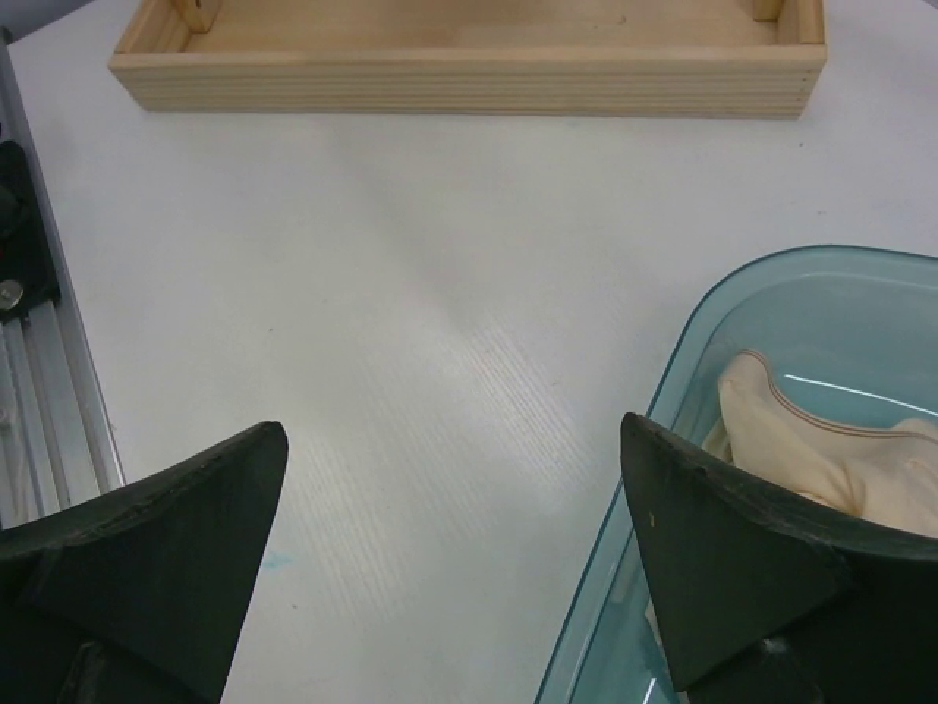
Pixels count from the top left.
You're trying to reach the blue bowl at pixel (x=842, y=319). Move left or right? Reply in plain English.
Right, no doubt.
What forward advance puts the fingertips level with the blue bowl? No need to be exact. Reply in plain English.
128mm along the approach axis.
